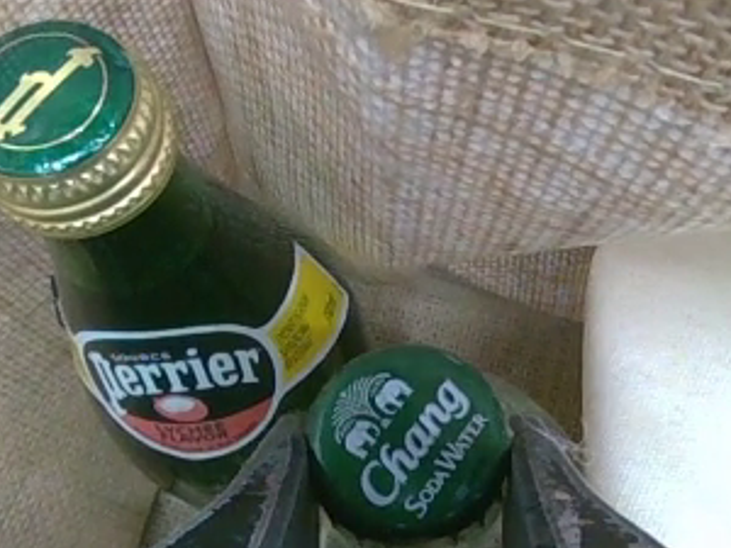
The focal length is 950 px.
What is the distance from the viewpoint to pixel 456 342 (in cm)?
28.9

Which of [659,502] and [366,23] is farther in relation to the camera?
[659,502]

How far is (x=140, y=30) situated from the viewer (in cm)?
16.7

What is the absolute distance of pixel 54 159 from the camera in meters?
0.122

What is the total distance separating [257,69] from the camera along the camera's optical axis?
151 millimetres

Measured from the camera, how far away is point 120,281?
6.06 inches

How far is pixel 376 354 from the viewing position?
0.414ft

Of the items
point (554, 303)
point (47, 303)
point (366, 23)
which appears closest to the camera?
point (366, 23)

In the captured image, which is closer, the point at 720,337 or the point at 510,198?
the point at 510,198

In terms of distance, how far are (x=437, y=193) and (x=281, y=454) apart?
0.041m

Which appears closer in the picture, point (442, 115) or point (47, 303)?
point (442, 115)

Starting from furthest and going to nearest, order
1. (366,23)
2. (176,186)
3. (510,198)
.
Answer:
(176,186) > (510,198) > (366,23)

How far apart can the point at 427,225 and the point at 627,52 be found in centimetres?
6.3

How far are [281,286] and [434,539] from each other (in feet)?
0.230

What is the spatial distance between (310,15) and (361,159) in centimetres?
2.9

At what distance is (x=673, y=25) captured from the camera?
0.078m

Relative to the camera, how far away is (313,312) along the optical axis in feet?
0.606

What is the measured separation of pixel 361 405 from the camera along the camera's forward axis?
0.121 meters

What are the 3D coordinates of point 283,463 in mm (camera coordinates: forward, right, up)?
(120, -10, -24)

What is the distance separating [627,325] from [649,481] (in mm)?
29

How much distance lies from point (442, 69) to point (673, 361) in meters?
0.085

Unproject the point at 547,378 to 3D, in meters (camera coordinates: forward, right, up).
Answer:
(0.280, 0.054, -0.031)

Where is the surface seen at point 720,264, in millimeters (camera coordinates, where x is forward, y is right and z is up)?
(160, 61, 2)
